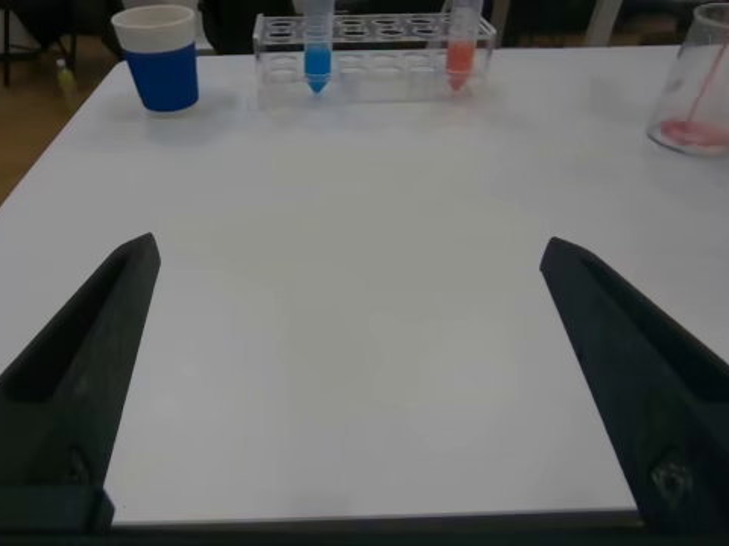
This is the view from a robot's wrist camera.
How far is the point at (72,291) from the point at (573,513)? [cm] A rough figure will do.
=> Around 30 cm.
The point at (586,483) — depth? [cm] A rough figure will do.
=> That's 23 cm.
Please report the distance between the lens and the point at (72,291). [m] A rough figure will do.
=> Roughly 0.30 m from the viewpoint.
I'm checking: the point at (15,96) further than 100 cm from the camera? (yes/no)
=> yes
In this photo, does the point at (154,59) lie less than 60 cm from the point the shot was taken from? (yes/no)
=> yes
